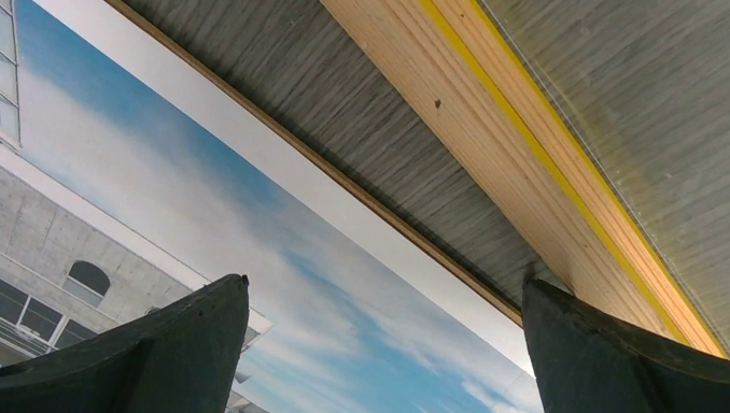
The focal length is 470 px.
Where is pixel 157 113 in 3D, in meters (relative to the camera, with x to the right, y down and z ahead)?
(-0.060, -0.027, 0.140)

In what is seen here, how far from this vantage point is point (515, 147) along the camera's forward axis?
113 millimetres

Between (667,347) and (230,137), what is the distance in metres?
0.121

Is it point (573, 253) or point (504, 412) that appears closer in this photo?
point (573, 253)

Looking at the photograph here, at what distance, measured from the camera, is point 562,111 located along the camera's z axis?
112 millimetres

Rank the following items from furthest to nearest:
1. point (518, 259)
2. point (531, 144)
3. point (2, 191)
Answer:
point (2, 191)
point (518, 259)
point (531, 144)

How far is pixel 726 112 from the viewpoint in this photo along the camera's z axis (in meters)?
0.102

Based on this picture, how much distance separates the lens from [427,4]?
101 mm

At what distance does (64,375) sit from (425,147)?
93 mm

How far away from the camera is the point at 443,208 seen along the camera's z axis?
0.137m

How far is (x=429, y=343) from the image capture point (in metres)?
0.173

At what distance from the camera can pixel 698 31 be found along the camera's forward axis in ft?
0.310

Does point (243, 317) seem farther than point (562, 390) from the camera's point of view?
Yes

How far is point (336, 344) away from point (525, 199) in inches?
4.03

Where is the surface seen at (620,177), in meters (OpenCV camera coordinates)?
(0.066, -0.007, 0.117)

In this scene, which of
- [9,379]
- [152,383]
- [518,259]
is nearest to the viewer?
[9,379]

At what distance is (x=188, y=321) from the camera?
107mm

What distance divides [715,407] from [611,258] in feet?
0.233

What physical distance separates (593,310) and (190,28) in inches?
4.87

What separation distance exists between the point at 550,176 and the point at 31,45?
14.6 centimetres

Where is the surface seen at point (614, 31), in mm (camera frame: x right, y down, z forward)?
(54, -38, 99)

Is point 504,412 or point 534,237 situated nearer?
point 534,237

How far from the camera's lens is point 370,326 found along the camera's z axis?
0.574 ft
